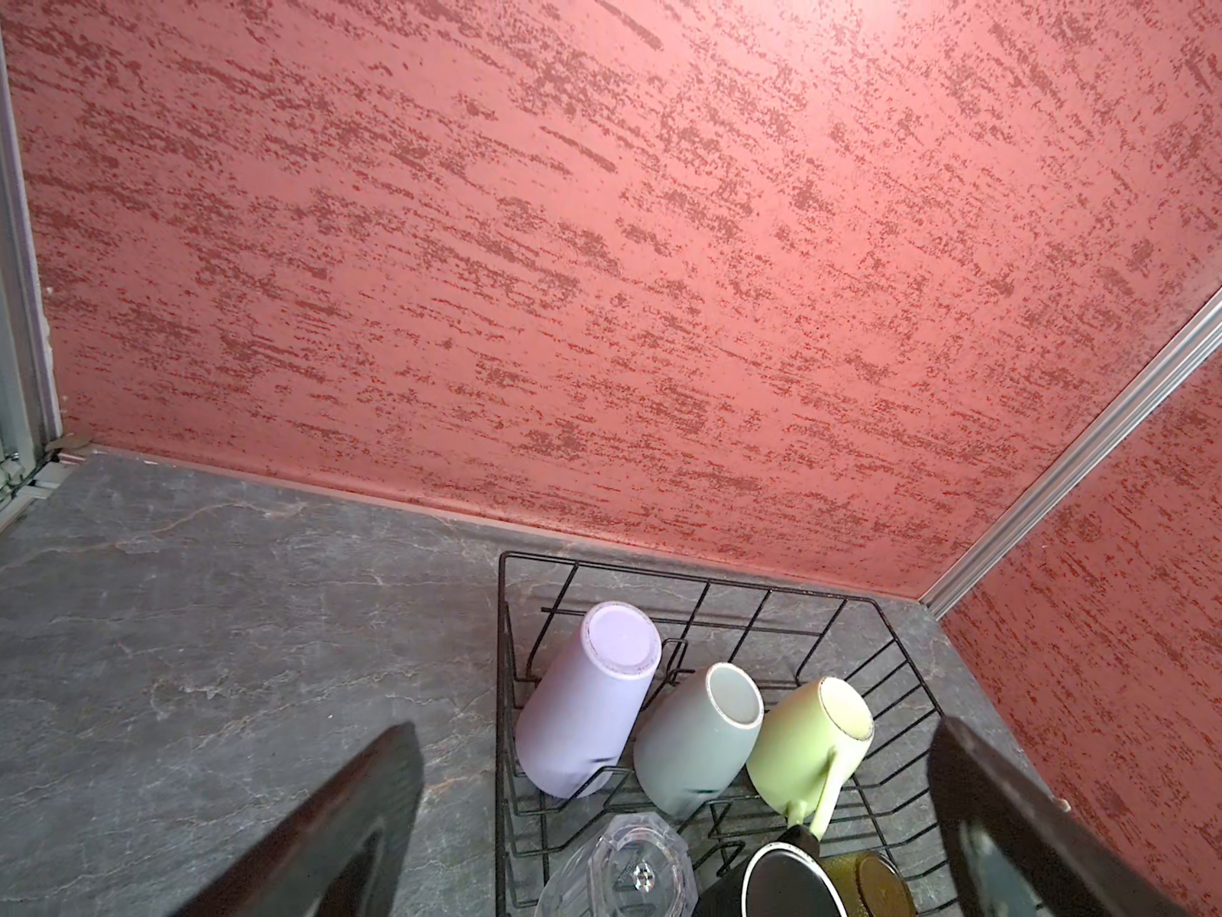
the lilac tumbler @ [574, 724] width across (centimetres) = 6.9
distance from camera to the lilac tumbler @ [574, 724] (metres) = 0.353
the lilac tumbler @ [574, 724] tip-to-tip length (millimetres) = 142
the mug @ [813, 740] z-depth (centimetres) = 43.2
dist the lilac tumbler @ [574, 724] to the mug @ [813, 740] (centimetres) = 20.8
